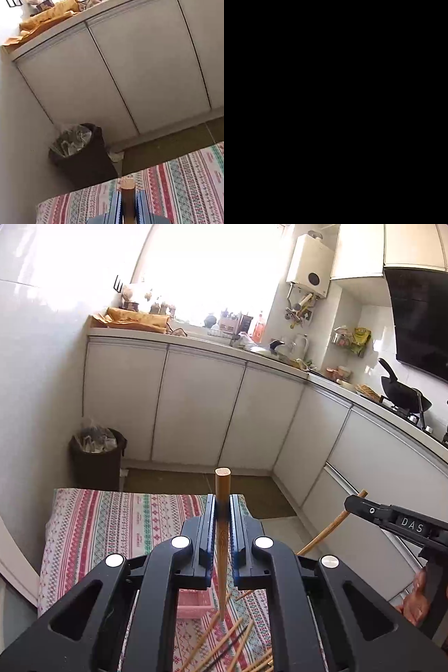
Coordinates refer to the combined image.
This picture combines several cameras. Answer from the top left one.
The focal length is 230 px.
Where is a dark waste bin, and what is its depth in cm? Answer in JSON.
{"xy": [80, 152], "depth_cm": 95.4}
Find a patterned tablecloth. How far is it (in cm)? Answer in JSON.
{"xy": [208, 205], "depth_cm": 49.3}
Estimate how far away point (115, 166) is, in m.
1.242
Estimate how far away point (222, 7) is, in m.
0.819
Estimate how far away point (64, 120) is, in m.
1.169
